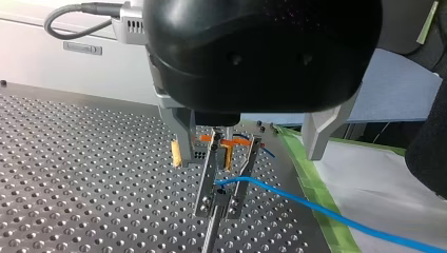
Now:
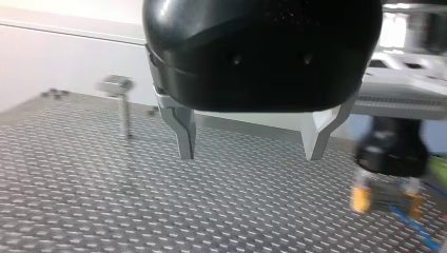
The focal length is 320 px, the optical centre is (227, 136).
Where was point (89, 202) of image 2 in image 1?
out of view
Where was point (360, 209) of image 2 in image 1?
[176, 162]
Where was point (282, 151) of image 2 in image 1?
[134, 123]
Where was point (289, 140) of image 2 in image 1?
[146, 114]
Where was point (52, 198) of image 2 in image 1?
out of view
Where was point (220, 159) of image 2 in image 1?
[55, 132]
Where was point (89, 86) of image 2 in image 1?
out of view
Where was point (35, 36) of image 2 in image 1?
out of view
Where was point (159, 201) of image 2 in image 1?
out of view
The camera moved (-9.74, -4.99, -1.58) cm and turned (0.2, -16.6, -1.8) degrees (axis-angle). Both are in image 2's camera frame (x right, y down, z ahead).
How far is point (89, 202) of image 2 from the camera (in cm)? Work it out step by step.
Match in image 1: out of view, so can't triangulate
Depth by eye ≈ 41.6 cm
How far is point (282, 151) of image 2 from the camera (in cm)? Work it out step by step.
Match in image 1: (134, 123)
Lens distortion: small
Without the rotation = (134, 123) rotated by (-0.2, 16.6, 1.8) degrees = (230, 123)
Shift in x = 230 − 282 = -52 px
Pixels from centre = 230 − 227 = 3 px
Depth = (focal length × move right − pixels from centre × move ahead) ÷ shift = (320 × (-9.74) − 3 × (-1.58)) ÷ (-52) = (-3116.8 − (-4.74)) ÷ (-52) = -3112.06 ÷ (-52) = 59.8 cm
